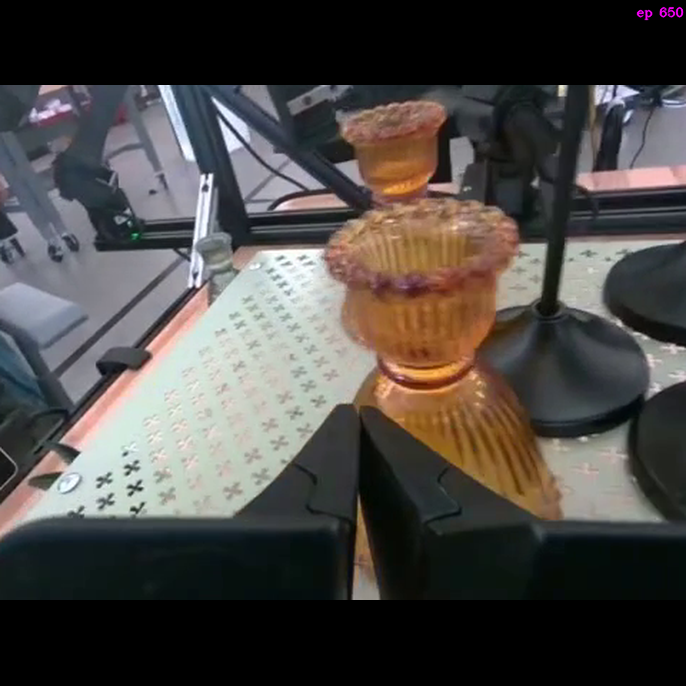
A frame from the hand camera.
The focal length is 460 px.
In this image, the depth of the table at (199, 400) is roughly 20 centimeters.
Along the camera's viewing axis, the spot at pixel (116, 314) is 233 centimeters out.
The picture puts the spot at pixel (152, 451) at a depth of 18 centimeters.
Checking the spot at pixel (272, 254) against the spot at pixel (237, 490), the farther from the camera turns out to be the spot at pixel (272, 254).
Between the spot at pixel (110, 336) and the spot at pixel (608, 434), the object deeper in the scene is the spot at pixel (110, 336).
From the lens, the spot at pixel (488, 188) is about 54 centimeters away.
